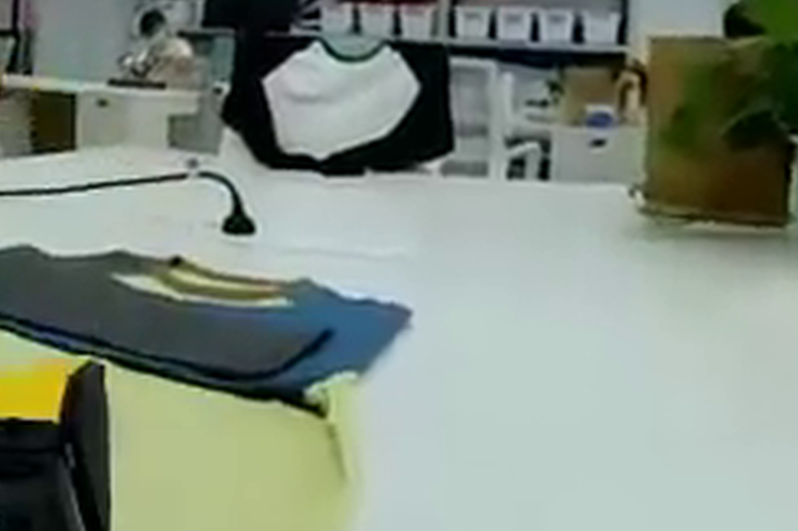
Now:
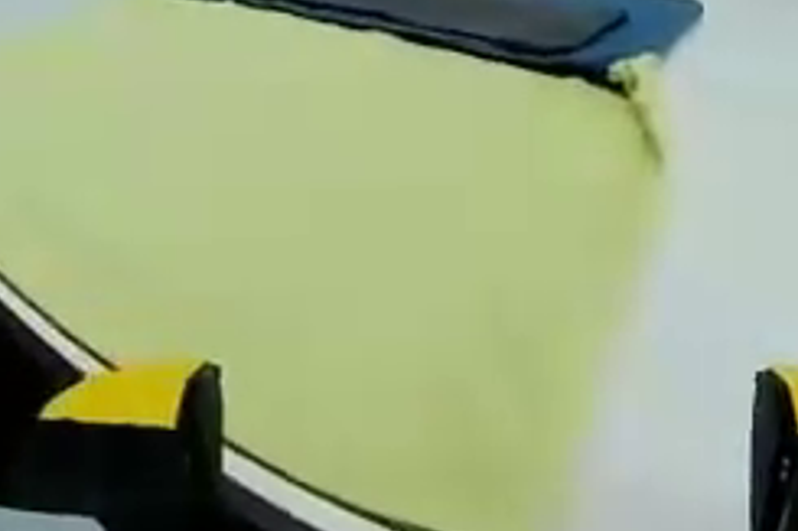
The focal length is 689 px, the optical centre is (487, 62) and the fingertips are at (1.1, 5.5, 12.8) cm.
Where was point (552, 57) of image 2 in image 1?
[253, 382]
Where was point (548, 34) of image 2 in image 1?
[251, 359]
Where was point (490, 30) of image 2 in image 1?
[196, 357]
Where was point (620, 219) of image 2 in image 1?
out of view
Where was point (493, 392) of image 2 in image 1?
out of view
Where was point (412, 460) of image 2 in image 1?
out of view
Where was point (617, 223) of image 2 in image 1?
out of view
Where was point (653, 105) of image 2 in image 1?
[345, 426]
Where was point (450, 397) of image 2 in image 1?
out of view
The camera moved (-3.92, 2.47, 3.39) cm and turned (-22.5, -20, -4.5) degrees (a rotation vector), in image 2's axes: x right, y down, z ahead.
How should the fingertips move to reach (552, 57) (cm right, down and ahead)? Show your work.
Same point in image 1: (253, 382)
Lens distortion: too large to triangulate
Estimated depth ≈ 34.4 cm
Right of the camera = (x − centre x) × depth ÷ focal length = (552 − 487) × 34.4 ÷ 689 = 3.2 cm
Down from the camera = (y − centre y) × depth ÷ focal length = (57 − 62) × 34.4 ÷ 689 = -0.2 cm
Offset = (right, down, depth) − fingertips = (3.2, -0.2, 34.4) − (1.1, 5.5, 12.8) = (2.1, -5.7, 21.6) cm
Between the fingers? no
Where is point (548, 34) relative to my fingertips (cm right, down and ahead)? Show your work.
Same point in image 1: (251, 359)
Lens distortion: too large to triangulate
Estimated depth ≈ 37.6 cm
Right of the camera = (x − centre x) × depth ÷ focal length = (548 − 487) × 37.6 ÷ 689 = 3.3 cm
Down from the camera = (y − centre y) × depth ÷ focal length = (34 − 62) × 37.6 ÷ 689 = -1.5 cm
Offset = (right, down, depth) − fingertips = (3.3, -1.5, 37.6) − (1.1, 5.5, 12.8) = (2.2, -7.0, 24.8) cm
Between the fingers? no
